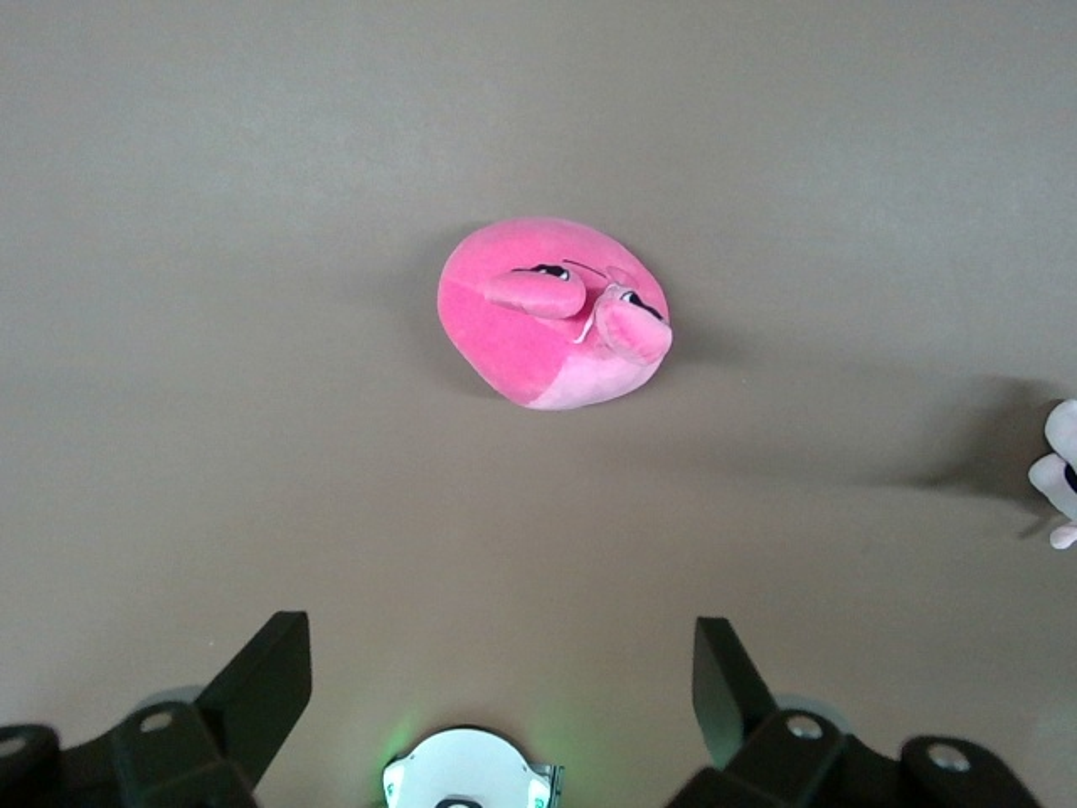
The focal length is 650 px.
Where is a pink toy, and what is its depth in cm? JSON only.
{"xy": [551, 310], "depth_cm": 40.1}
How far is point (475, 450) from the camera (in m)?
0.609
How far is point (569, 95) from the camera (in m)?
0.530
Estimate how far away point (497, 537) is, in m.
0.631
